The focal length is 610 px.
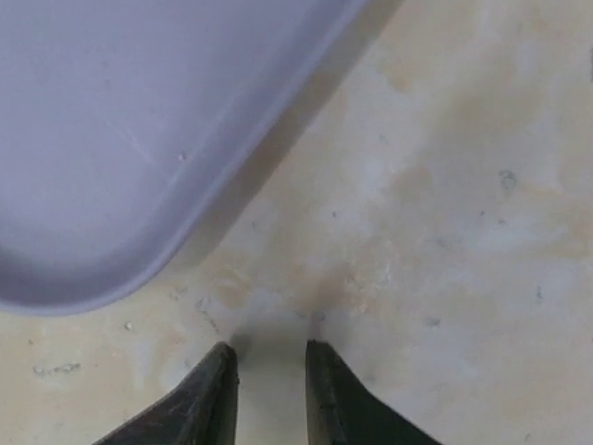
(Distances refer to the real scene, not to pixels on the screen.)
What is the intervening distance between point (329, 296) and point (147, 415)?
0.063 meters

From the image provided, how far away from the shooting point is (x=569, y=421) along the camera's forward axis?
0.527ft

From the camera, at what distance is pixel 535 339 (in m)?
0.154

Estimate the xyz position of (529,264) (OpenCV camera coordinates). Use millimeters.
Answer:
(58, 11, 149)

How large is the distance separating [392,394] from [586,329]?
0.173 ft

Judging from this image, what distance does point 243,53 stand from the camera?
0.133 meters

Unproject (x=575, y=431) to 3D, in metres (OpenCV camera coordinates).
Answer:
(0.077, 0.057, 0.161)

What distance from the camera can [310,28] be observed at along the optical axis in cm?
13.3

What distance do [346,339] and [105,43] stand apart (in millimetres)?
88

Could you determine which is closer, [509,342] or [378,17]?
[378,17]

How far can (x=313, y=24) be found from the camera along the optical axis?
0.435 feet

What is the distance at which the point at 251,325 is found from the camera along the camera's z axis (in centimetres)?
14.8

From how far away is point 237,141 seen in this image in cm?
13.7

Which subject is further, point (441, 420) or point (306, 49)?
point (441, 420)

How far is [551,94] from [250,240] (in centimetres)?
7.7

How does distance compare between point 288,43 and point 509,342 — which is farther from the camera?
point 509,342

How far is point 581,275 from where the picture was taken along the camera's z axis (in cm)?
15.1

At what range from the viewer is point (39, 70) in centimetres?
13.1

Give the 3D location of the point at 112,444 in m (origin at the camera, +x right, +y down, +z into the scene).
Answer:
(-0.026, 0.031, 0.083)

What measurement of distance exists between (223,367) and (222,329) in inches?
0.85
